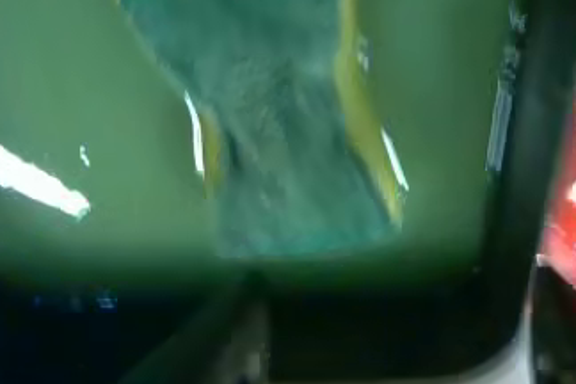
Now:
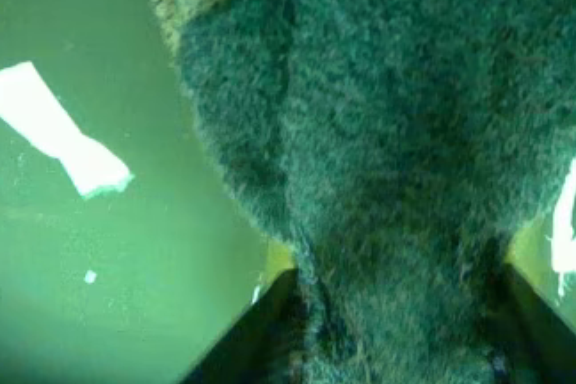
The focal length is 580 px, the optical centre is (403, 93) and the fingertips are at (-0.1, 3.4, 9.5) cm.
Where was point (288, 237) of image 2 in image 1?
[205, 101]
